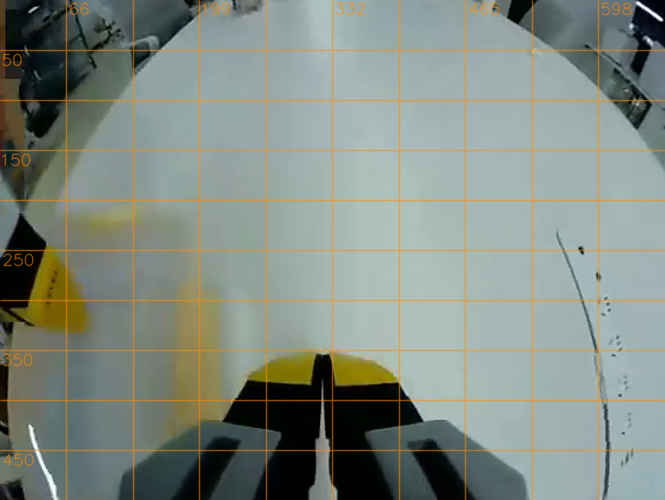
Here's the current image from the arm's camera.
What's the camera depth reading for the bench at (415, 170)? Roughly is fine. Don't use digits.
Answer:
Twenty-five centimetres
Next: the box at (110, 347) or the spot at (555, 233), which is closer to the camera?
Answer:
The box at (110, 347)
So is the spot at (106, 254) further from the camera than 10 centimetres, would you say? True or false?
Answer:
True
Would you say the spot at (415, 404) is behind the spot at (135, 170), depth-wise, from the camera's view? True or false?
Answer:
False
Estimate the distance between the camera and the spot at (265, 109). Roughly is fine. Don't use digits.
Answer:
Twenty-nine centimetres
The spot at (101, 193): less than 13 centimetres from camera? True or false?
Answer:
False
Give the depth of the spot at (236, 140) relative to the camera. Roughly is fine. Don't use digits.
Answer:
Twenty-seven centimetres
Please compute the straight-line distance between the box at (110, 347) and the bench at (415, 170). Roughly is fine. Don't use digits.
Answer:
Thirty centimetres
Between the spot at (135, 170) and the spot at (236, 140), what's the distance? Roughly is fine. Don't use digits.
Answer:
Twelve centimetres
